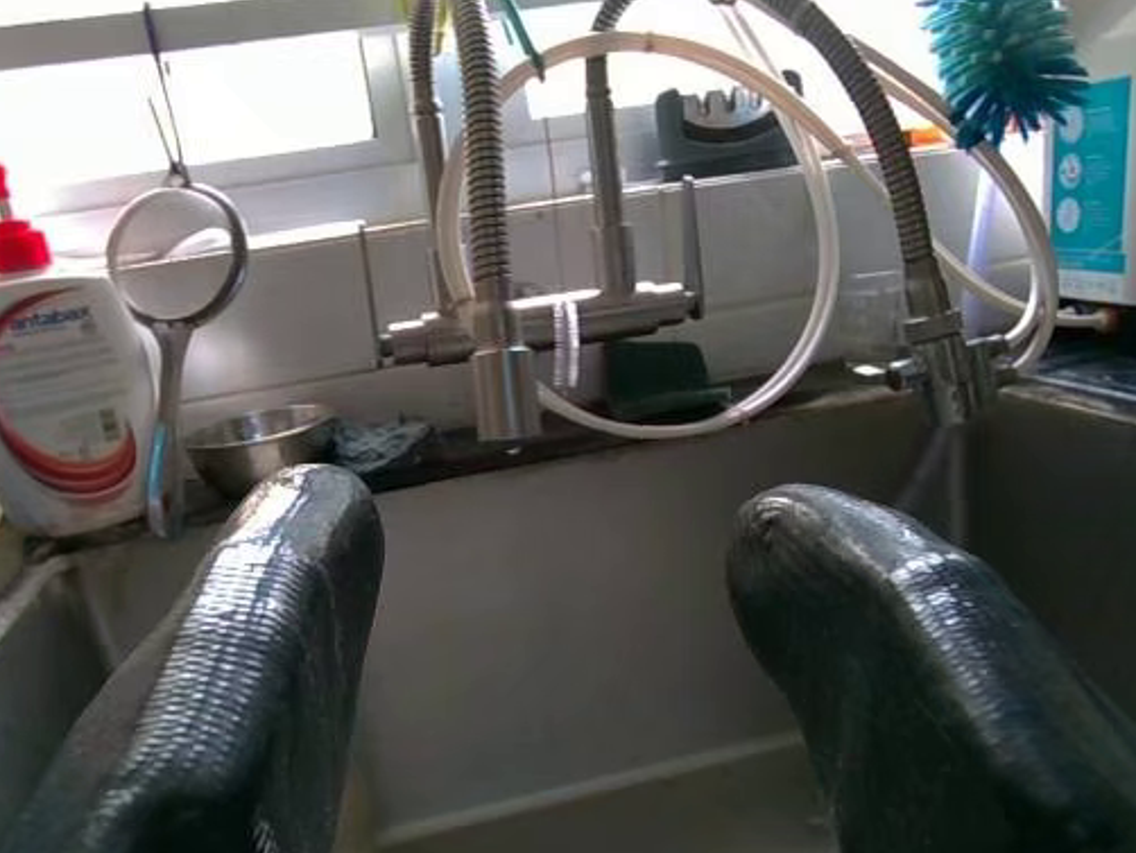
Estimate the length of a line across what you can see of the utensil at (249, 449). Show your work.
True span ≈ 8.2 cm
Edge pixels: (200, 473), (331, 411)
Apparent span = √((331 − 200)² + (473 − 411)²) = 145 px
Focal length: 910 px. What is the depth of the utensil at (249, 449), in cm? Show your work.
Distance = focal length × true span ÷ apparent span = 910 × 8.2 ÷ 145 = 51.5 cm
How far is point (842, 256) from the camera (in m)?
0.55
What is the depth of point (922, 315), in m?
0.41
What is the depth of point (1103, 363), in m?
0.49
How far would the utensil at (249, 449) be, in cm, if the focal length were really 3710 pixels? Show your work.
Distance = focal length × true span ÷ apparent span = 3710 × 8.2 ÷ 145 = 209.8 cm
